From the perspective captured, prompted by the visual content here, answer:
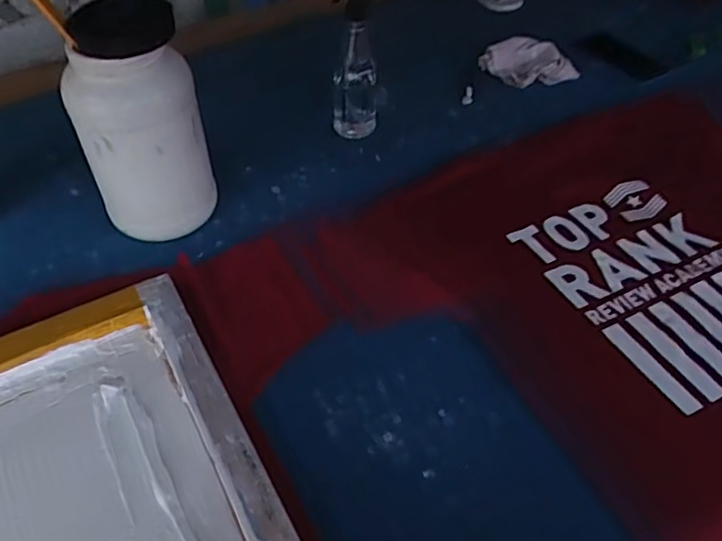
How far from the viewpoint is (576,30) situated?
1.339 meters

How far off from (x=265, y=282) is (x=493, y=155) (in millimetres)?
385

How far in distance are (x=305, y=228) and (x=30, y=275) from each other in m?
0.375

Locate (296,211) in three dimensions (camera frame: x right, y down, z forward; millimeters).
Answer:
(-94, -85, 885)

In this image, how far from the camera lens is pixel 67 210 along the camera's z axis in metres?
0.881

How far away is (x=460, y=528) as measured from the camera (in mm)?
585

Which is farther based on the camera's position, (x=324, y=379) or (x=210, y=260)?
(x=210, y=260)

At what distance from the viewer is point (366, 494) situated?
587 millimetres

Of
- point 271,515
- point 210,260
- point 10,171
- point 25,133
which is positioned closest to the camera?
point 271,515

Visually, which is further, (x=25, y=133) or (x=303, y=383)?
(x=25, y=133)

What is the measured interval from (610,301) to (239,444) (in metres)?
0.486

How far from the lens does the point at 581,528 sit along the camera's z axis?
1.856 feet

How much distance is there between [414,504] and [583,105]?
0.731m

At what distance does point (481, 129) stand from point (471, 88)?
0.349 feet

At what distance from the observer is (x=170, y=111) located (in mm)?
730

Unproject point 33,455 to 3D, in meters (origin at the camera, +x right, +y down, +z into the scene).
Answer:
(-0.347, 0.196, 0.618)

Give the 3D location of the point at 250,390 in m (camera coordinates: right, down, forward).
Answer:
(-0.125, 0.135, 0.673)

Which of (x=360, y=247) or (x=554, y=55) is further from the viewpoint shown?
(x=554, y=55)

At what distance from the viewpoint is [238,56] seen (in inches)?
42.08

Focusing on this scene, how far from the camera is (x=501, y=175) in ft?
2.847

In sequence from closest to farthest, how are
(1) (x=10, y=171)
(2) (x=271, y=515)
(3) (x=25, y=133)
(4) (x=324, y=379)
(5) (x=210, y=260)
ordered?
1. (2) (x=271, y=515)
2. (4) (x=324, y=379)
3. (5) (x=210, y=260)
4. (1) (x=10, y=171)
5. (3) (x=25, y=133)

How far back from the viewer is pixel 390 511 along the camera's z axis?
1.892 feet

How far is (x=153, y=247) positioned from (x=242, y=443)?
1.149 ft
